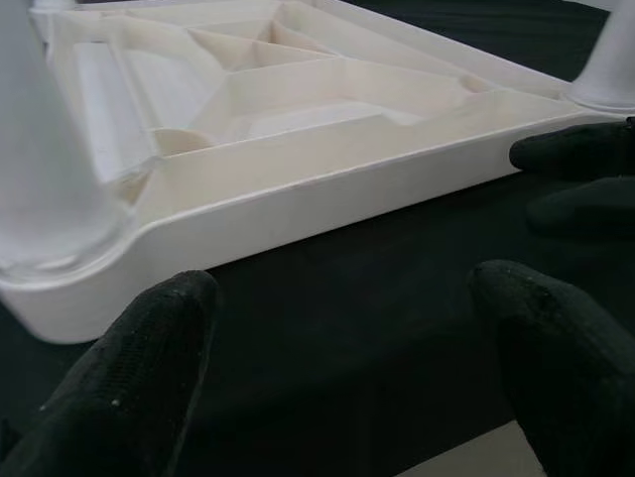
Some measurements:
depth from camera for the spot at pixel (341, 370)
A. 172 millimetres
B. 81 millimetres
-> A
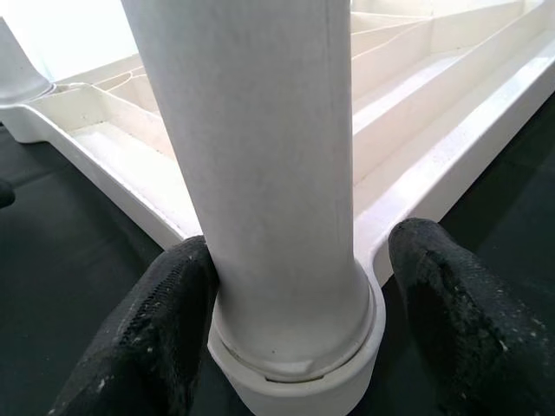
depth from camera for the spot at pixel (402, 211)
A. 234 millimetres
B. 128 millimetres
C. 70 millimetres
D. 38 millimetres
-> B
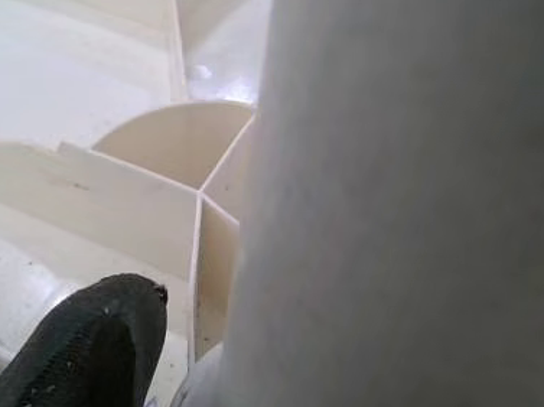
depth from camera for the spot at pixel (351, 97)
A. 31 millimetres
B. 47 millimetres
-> B
